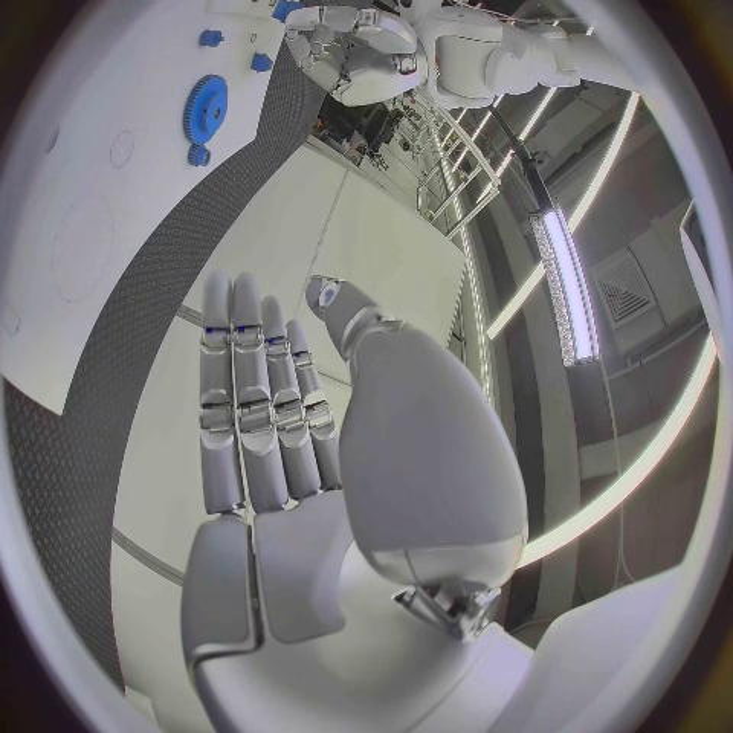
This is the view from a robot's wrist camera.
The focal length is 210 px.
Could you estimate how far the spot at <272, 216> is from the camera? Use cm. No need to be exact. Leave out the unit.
98
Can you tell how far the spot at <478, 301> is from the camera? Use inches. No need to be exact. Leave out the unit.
78
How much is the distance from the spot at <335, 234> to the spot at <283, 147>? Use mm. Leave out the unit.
765
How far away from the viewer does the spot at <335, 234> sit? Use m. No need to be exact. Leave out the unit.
1.10
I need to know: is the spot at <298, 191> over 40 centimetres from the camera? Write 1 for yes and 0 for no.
1
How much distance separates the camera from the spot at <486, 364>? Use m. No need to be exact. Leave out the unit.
1.85
